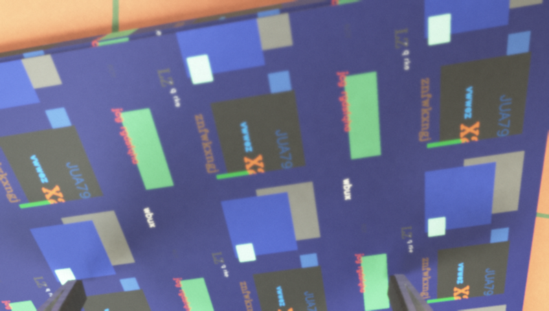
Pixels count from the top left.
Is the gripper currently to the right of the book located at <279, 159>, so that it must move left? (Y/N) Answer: N
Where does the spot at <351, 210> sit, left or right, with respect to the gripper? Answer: right
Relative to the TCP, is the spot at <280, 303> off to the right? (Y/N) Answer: Y
